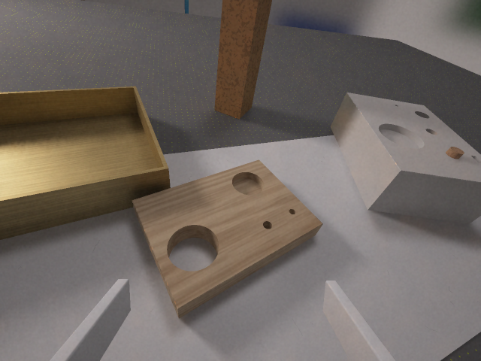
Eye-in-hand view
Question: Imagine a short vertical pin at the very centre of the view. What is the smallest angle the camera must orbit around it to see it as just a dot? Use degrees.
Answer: 46°

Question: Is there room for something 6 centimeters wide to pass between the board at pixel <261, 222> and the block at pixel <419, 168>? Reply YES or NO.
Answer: YES

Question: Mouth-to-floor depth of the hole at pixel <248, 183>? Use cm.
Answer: 1 centimeter

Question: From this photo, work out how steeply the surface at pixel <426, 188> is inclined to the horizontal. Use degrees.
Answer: 90°

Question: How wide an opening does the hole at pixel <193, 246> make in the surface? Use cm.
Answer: 4 centimeters

